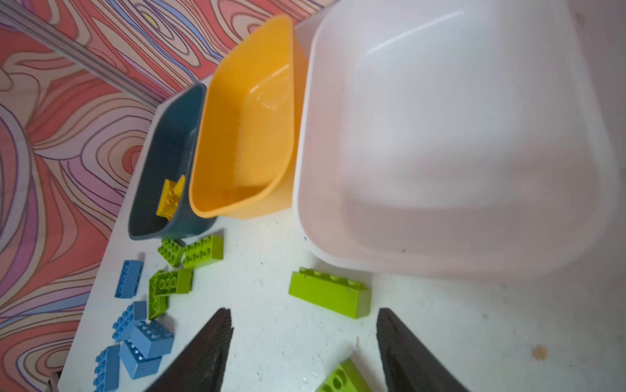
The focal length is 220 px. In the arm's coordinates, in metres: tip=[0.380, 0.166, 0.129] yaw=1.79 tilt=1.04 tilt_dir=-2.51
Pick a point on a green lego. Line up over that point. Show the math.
Green lego: pixel (344, 296)
Spot straight below the gripper: (364, 314)
Error right in the picture ≈ -0.013 m
Error up in the picture ≈ 0.012 m
Picture right, in the arm's axes = (cos(yaw), sin(yaw)) = (cos(1.79), sin(1.79)) = (-0.217, 0.976)
Picture up, in the arm's axes = (-sin(yaw), cos(yaw)) = (-0.976, -0.217)
Move = error right × picture right + error up × picture up = -0.013 × (-0.217, 0.976) + 0.012 × (-0.976, -0.217) = (-0.009, -0.015) m
Goal = tip + move = (0.380, 0.166) + (-0.009, -0.015) = (0.371, 0.151) m
Distance to move = √((-0.009)² + (-0.015)²) = 0.017 m
Already lined up (within 0.02 m)? 0.017 < 0.02, so yes
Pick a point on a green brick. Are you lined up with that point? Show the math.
Green brick: pixel (172, 282)
Spot straight below the gripper: (364, 314)
Error right in the picture ≈ -0.287 m
Error up in the picture ≈ 0.037 m
Picture right, in the arm's axes = (cos(yaw), sin(yaw)) = (cos(1.79), sin(1.79)) = (-0.217, 0.976)
Picture up, in the arm's axes = (-sin(yaw), cos(yaw)) = (-0.976, -0.217)
Move = error right × picture right + error up × picture up = -0.287 × (-0.217, 0.976) + 0.037 × (-0.976, -0.217) = (0.026, -0.288) m
Goal = tip + move = (0.380, 0.166) + (0.026, -0.288) = (0.406, -0.122) m
Distance to move = √(0.026² + (-0.288)²) = 0.289 m
Lined up (within 0.02 m)? 0.289 ≥ 0.02, so no
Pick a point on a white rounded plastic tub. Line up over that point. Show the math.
White rounded plastic tub: pixel (457, 169)
Spot straight below the gripper: (364, 314)
Error right in the picture ≈ 0.082 m
Error up in the picture ≈ 0.097 m
Picture right, in the arm's axes = (cos(yaw), sin(yaw)) = (cos(1.79), sin(1.79)) = (-0.217, 0.976)
Picture up, in the arm's axes = (-sin(yaw), cos(yaw)) = (-0.976, -0.217)
Move = error right × picture right + error up × picture up = 0.082 × (-0.217, 0.976) + 0.097 × (-0.976, -0.217) = (-0.112, 0.059) m
Goal = tip + move = (0.380, 0.166) + (-0.112, 0.059) = (0.268, 0.225) m
Distance to move = √((-0.112)² + 0.059²) = 0.127 m
Already lined up (within 0.02 m)? 0.127 ≥ 0.02, so no
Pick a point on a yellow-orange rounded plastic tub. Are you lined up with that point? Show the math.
Yellow-orange rounded plastic tub: pixel (246, 149)
Spot straight below the gripper: (364, 314)
Error right in the picture ≈ -0.166 m
Error up in the picture ≈ 0.215 m
Picture right, in the arm's axes = (cos(yaw), sin(yaw)) = (cos(1.79), sin(1.79)) = (-0.217, 0.976)
Picture up, in the arm's axes = (-sin(yaw), cos(yaw)) = (-0.976, -0.217)
Move = error right × picture right + error up × picture up = -0.166 × (-0.217, 0.976) + 0.215 × (-0.976, -0.217) = (-0.174, -0.209) m
Goal = tip + move = (0.380, 0.166) + (-0.174, -0.209) = (0.206, -0.043) m
Distance to move = √((-0.174)² + (-0.209)²) = 0.272 m
Lined up (within 0.02 m)? 0.272 ≥ 0.02, so no
